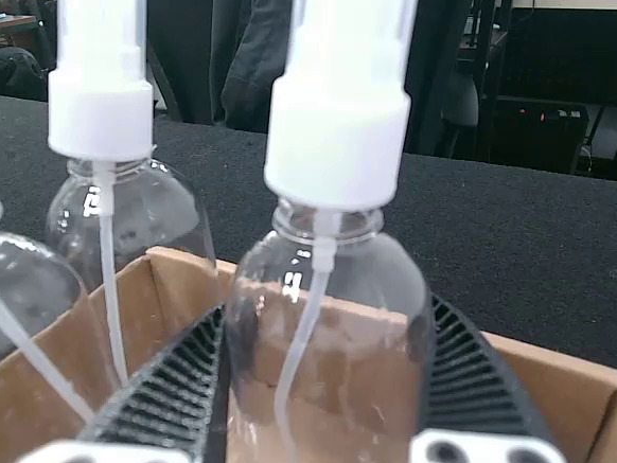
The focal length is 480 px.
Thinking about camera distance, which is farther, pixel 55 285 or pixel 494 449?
pixel 55 285

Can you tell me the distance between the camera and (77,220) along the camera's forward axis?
0.121 meters

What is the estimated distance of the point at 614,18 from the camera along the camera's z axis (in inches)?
50.56

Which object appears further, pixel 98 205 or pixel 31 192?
pixel 31 192

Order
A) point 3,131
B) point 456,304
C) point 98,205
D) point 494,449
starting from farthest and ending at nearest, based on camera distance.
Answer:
1. point 3,131
2. point 456,304
3. point 98,205
4. point 494,449

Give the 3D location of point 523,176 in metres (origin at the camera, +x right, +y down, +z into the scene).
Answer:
(0.127, -0.033, 0.285)

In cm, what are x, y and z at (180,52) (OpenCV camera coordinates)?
(-15.7, -22.1, 59.3)

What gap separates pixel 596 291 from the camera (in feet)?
0.678

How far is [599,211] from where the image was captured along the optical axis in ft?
0.829

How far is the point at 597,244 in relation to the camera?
0.231 metres

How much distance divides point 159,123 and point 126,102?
0.286 meters

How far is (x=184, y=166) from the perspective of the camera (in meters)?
0.316

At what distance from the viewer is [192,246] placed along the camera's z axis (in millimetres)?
134

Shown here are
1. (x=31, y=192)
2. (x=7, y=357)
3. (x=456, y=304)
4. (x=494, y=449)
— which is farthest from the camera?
(x=31, y=192)

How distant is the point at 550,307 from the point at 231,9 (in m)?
0.439

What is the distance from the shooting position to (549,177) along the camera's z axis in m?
0.282

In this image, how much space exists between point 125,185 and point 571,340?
170 millimetres

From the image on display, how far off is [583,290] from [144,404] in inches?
7.46

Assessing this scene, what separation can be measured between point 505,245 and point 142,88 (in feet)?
0.607

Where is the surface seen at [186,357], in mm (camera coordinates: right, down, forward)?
(-25, 26, 100)

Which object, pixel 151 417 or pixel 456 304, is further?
pixel 456 304

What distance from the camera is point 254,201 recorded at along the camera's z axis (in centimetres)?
27.7
